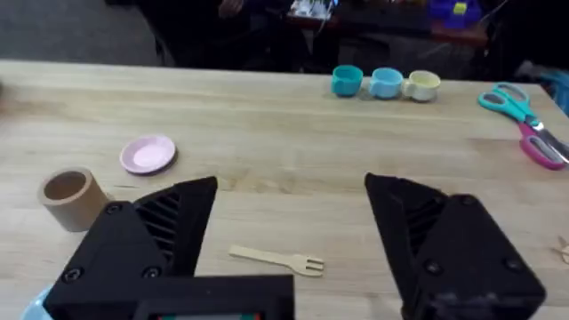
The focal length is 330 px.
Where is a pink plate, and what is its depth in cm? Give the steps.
Location: (148, 154)
Endpoints: (121, 164), (175, 145)
Size in the image = √((175 - 121)² + (164 - 145)²) = 57 px
Physical size ≈ 8.1 cm
Depth = focal length · physical size / size in the image = 330 · 8.1 / 57 = 46.9 cm
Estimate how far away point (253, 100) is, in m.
0.60
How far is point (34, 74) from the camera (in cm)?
64.6
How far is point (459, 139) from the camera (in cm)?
54.9
